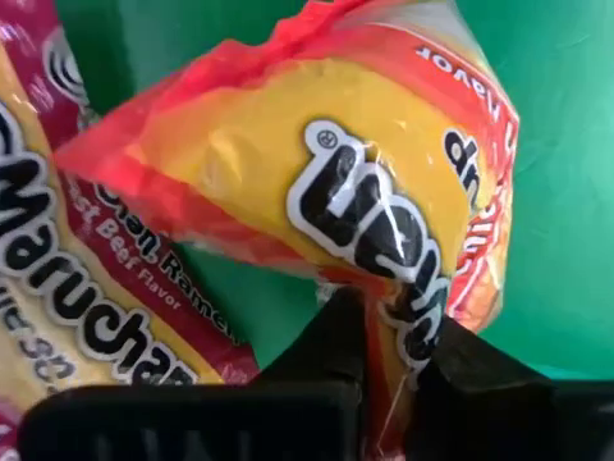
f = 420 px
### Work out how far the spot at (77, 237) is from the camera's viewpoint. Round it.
4 inches

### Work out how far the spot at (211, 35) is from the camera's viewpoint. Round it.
5 inches

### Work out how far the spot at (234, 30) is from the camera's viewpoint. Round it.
5 inches

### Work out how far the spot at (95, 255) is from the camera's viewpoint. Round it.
4 inches

